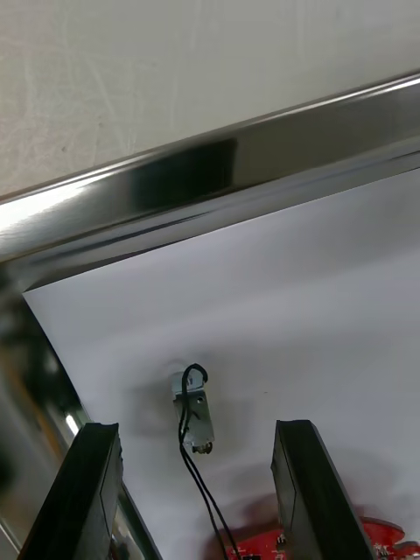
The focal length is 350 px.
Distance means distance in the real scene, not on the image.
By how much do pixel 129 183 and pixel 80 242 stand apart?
1.7 cm

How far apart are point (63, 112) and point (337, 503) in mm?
113

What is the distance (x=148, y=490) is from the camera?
0.128 meters

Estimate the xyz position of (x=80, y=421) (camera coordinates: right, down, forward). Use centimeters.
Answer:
(-4.1, 5.0, 11.4)

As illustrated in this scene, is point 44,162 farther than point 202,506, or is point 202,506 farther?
point 202,506

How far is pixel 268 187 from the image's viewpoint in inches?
2.82

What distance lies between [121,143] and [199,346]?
0.065 metres

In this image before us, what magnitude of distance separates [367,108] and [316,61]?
0.033 meters

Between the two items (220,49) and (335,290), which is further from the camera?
(335,290)

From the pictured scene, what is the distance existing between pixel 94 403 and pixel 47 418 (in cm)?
1.5

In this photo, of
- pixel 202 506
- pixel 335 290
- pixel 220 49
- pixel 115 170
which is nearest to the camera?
pixel 115 170

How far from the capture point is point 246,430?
12.2cm

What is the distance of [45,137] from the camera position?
9.1 cm

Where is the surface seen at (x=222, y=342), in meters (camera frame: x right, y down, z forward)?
(0.007, 0.023, 0.111)

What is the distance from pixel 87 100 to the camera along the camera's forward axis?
0.290 feet

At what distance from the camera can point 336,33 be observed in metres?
0.087

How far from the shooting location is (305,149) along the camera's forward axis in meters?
0.067

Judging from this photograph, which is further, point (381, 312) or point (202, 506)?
point (202, 506)

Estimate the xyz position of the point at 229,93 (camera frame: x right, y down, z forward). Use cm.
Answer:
(0.7, -4.7, 9.0)

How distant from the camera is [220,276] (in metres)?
0.104

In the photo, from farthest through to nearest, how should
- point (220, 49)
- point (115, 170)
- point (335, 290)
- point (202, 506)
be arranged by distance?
point (202, 506) → point (335, 290) → point (220, 49) → point (115, 170)

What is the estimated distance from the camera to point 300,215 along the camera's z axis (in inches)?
3.92

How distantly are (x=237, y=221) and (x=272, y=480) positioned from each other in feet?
0.332
